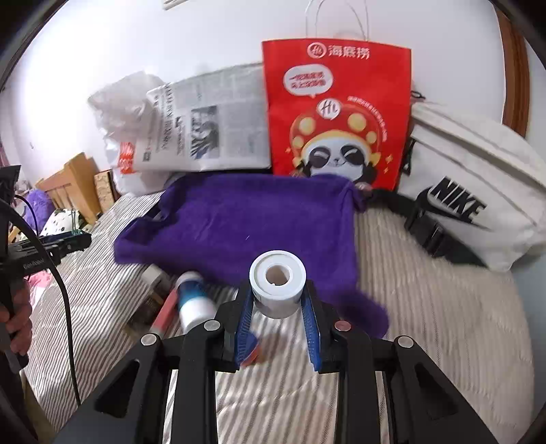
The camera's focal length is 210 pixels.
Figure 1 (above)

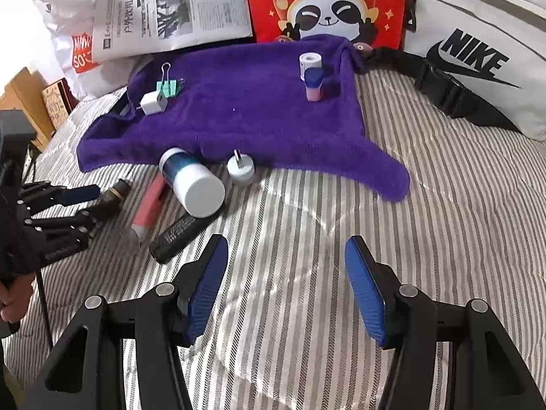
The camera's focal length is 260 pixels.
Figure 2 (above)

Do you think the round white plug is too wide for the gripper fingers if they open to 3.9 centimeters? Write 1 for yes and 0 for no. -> 0
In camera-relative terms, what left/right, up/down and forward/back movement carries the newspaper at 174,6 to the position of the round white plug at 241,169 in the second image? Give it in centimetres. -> Right: 14.1 centimeters, down: 26.5 centimeters, back: 9.7 centimeters
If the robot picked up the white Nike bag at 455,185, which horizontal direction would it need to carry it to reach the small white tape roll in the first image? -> Left
